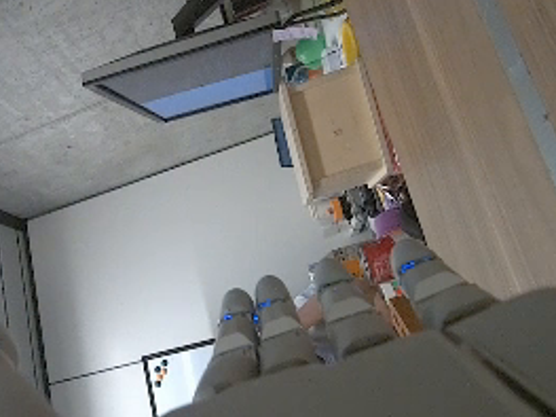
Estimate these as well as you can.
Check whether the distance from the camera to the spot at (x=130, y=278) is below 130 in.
yes
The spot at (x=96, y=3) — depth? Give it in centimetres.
131.0 cm
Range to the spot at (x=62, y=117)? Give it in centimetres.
170.9 cm
